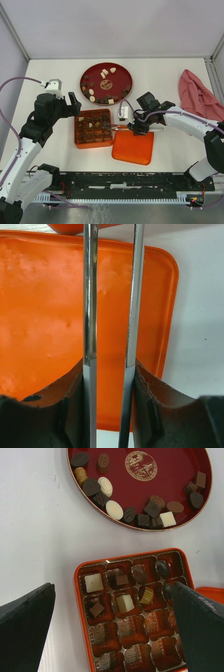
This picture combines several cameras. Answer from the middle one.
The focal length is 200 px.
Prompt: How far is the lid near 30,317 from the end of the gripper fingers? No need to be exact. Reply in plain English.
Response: The lid near 30,317 is 98 millimetres away.

